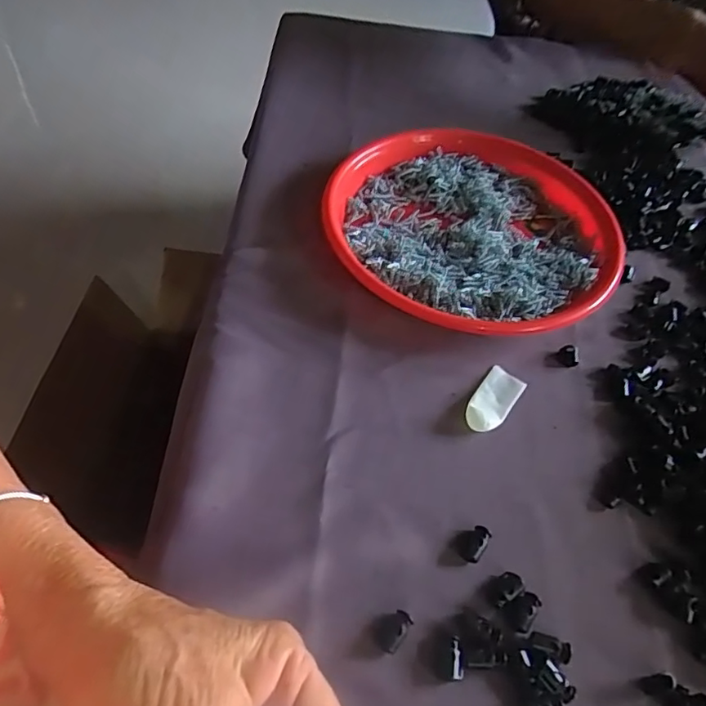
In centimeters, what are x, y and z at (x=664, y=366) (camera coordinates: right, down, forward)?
(22.4, 1.0, 40.5)

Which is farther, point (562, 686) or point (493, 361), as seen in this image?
point (493, 361)

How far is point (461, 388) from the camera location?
1.262ft

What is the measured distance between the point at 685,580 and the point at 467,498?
12.5cm

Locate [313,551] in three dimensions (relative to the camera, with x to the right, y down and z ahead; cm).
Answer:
(-2.2, 11.1, 31.3)

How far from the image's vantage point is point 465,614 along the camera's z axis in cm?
30.1

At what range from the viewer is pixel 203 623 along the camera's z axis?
21.5cm

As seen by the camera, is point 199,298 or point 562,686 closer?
point 562,686

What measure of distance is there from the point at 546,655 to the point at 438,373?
178 mm

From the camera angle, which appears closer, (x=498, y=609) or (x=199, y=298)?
(x=498, y=609)

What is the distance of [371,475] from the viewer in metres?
0.344

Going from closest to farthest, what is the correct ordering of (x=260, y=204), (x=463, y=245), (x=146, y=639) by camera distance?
(x=146, y=639) → (x=463, y=245) → (x=260, y=204)

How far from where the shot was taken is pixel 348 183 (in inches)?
18.95

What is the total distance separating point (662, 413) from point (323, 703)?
28.9 centimetres

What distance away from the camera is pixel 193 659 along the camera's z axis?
20.2 centimetres

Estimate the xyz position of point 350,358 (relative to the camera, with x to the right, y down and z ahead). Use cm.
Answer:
(-0.1, 0.4, 39.5)

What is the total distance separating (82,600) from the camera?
0.698ft

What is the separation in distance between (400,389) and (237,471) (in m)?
0.120

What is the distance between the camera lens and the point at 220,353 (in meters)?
0.386

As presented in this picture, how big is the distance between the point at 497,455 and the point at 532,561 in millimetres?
67

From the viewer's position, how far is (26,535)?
0.233 m

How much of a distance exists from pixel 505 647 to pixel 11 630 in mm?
227

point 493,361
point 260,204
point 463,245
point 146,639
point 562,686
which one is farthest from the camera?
point 260,204
